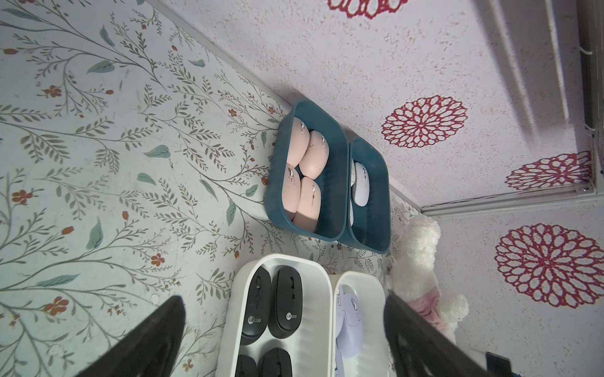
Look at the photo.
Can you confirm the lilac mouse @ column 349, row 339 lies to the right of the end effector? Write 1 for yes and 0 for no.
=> 1
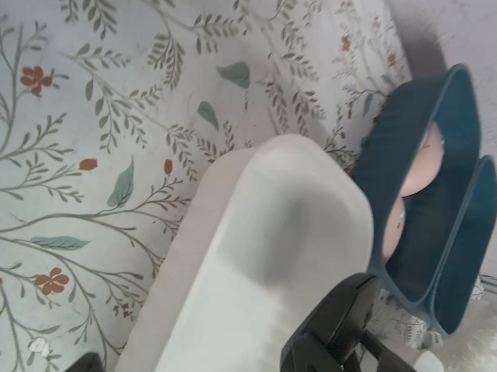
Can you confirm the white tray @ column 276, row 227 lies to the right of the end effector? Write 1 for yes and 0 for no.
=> 1
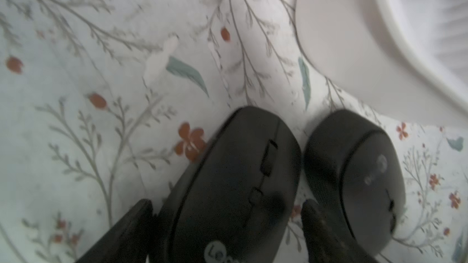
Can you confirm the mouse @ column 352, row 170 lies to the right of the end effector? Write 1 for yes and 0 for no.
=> 1
